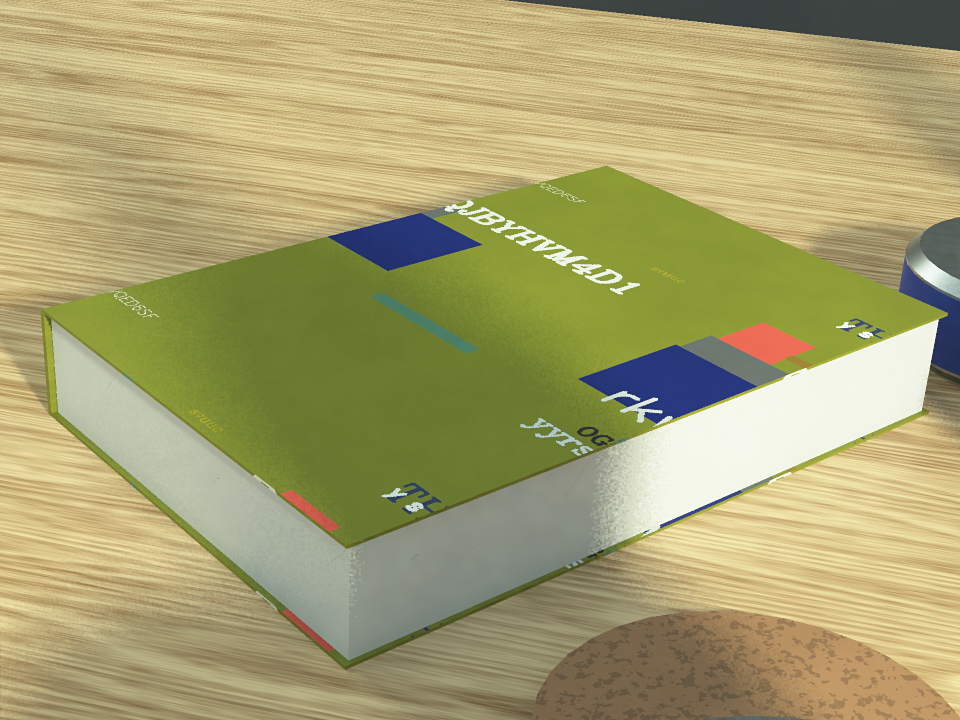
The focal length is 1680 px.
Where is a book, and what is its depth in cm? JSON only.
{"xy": [478, 394], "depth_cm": 45.6}
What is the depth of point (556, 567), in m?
0.44
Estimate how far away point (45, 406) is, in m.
0.51
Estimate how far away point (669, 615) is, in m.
0.42
